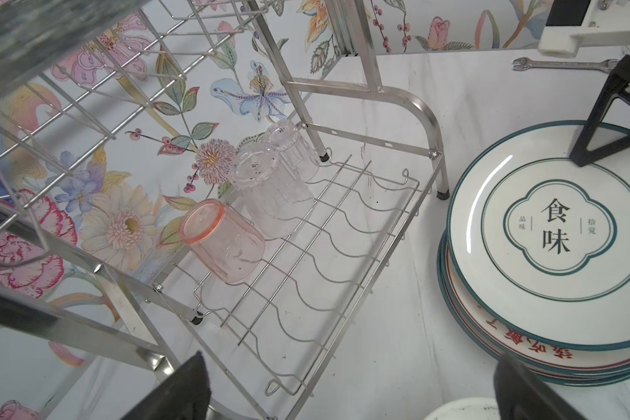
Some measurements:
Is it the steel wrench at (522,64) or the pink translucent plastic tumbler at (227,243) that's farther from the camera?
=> the steel wrench
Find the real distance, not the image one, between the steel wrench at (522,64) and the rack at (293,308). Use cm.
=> 53.5 cm
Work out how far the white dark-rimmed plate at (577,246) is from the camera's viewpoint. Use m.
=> 0.273 m
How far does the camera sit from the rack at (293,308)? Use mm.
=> 378 mm
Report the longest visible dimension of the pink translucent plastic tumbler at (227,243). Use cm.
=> 9.8 cm
